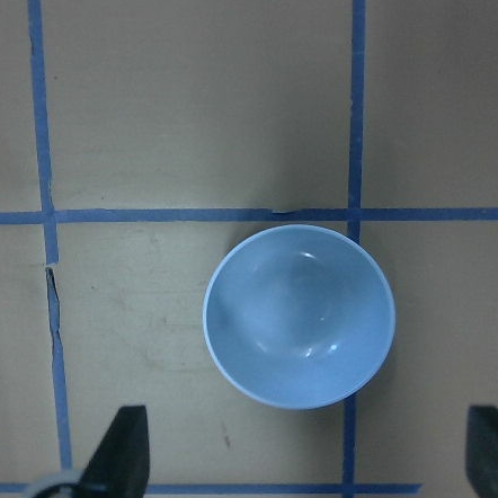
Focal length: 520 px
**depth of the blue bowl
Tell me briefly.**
About 0.426 m from the camera.

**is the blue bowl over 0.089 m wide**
Yes.

